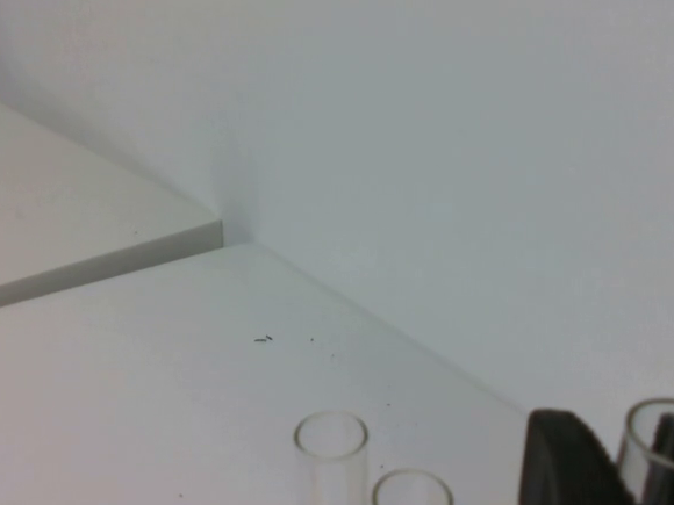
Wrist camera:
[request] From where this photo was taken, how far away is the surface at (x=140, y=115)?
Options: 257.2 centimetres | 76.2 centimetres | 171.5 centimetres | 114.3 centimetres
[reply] 76.2 centimetres
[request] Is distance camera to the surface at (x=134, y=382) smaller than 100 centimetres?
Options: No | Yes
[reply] Yes
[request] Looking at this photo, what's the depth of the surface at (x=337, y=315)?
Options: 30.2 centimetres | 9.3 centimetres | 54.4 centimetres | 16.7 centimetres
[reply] 54.4 centimetres
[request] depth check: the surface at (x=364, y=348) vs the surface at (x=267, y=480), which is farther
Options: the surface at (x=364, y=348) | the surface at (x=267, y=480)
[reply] the surface at (x=364, y=348)
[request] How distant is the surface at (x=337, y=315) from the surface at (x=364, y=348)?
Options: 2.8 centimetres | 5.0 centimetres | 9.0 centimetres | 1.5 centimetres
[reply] 5.0 centimetres
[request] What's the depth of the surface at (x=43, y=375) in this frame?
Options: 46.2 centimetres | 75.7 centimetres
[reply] 46.2 centimetres
